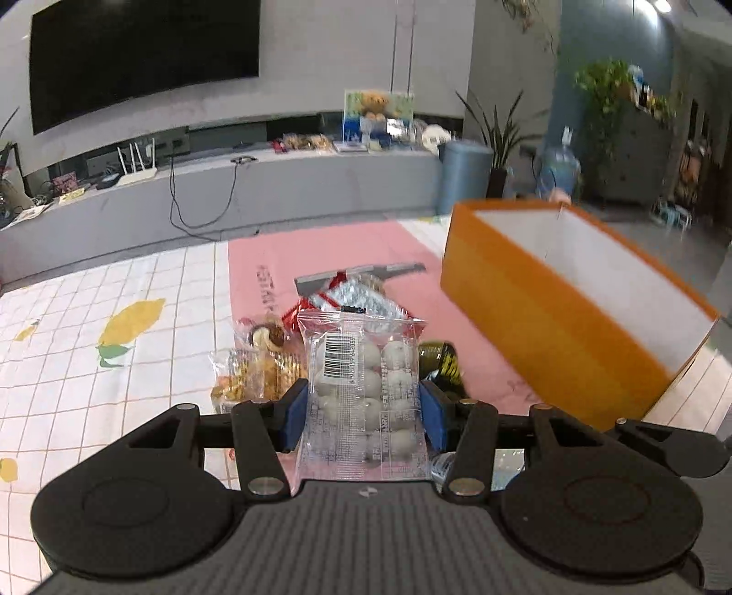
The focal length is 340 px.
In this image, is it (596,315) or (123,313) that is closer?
(596,315)

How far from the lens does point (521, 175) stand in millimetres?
2093

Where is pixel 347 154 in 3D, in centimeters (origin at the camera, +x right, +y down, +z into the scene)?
(-9.0, -67.1, 141.4)

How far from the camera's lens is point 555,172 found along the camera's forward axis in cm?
193.0

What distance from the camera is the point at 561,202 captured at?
428 millimetres

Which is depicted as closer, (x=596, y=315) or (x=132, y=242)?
(x=596, y=315)

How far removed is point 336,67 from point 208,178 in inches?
31.67

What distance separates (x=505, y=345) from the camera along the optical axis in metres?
0.32

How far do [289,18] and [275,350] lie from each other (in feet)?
5.26

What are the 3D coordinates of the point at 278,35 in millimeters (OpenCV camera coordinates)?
(-410, -1232, 1157)

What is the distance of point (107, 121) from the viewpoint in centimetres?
107.6

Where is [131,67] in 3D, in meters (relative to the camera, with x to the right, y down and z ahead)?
(-1.016, -1.027, 0.920)

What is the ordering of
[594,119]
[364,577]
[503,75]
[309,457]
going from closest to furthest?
[364,577] < [309,457] < [503,75] < [594,119]

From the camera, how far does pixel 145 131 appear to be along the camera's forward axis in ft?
3.95

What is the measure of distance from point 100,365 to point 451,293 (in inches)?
16.26

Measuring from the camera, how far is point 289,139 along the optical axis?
1480 mm

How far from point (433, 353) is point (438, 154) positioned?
151.4 centimetres

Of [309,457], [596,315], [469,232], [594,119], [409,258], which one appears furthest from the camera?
[594,119]

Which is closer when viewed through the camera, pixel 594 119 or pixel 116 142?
pixel 116 142

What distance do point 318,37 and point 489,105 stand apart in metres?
1.08

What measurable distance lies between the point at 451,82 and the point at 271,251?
1.70m

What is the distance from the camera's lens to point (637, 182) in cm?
211.5

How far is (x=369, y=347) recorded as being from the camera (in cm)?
14.8
